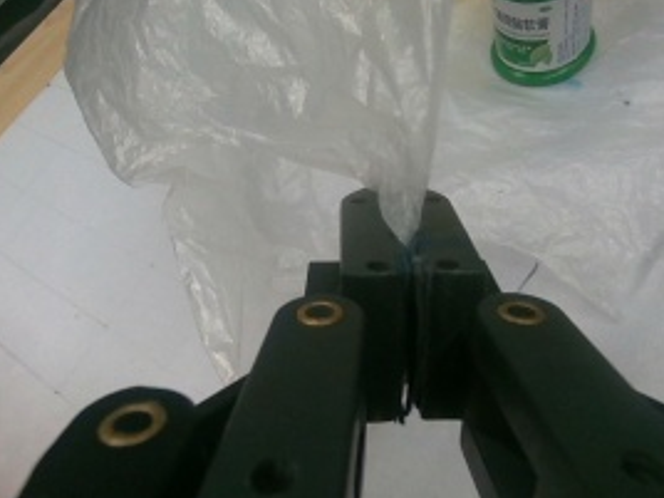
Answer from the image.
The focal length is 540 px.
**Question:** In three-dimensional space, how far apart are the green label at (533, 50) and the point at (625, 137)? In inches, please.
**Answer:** 1.8 in

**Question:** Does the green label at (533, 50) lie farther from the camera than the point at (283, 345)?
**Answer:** yes

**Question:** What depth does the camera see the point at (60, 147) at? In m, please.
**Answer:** 0.284 m

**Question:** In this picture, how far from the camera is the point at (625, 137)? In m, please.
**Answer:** 0.180 m

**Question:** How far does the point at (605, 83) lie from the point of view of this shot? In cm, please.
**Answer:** 19.4 cm

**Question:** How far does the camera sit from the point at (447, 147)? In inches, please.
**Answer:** 8.0 in

